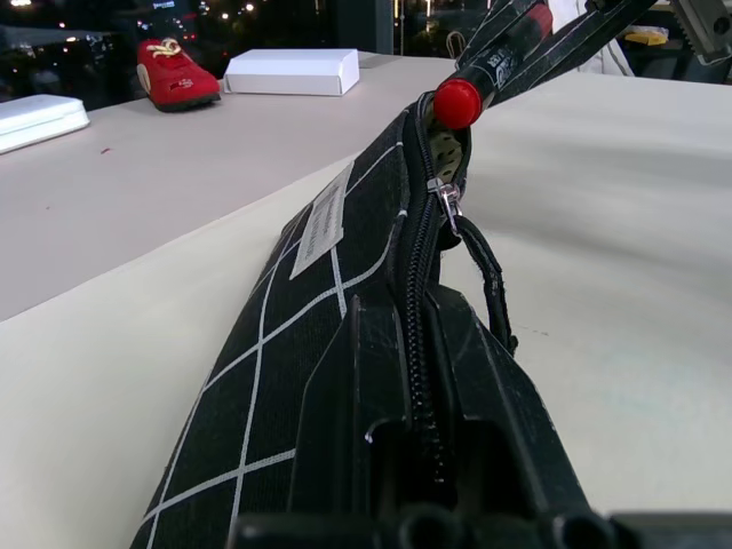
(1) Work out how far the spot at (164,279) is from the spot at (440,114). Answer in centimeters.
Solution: 18.0 centimeters
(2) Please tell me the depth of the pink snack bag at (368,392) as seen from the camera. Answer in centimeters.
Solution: not in frame
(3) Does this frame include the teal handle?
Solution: no
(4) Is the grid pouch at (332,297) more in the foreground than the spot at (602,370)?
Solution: yes
